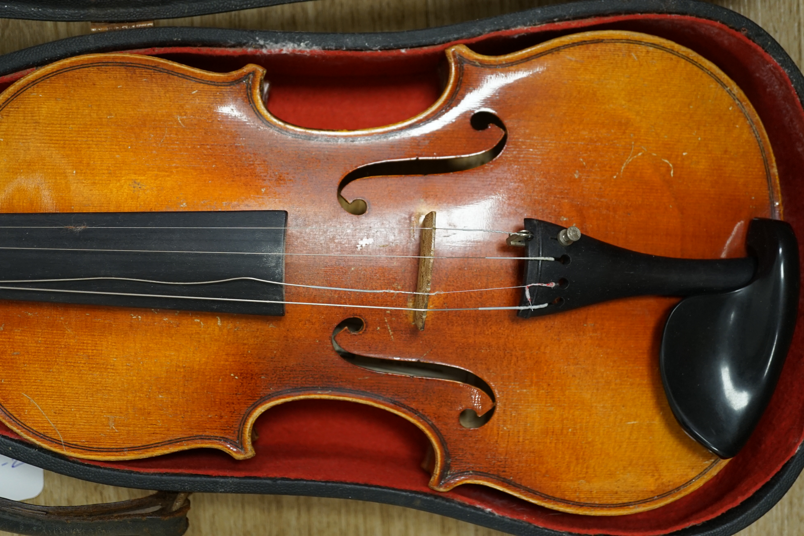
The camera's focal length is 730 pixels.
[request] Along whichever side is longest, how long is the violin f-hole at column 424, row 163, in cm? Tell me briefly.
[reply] Best guess, 7.4 cm.
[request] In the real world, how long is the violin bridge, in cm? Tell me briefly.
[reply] 4.5 cm, roughly.
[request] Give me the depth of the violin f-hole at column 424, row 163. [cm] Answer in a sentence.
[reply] It's about 29.6 cm away.
